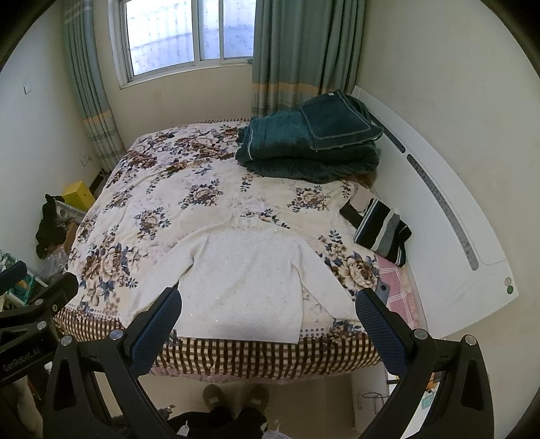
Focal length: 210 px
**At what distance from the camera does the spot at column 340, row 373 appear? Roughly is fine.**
64 cm

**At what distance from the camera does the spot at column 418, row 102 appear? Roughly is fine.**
72 cm

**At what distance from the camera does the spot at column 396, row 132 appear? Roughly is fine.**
95 cm

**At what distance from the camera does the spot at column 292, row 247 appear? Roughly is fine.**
89 cm

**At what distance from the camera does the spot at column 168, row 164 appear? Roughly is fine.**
122 cm

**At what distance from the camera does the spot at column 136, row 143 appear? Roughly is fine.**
143 cm

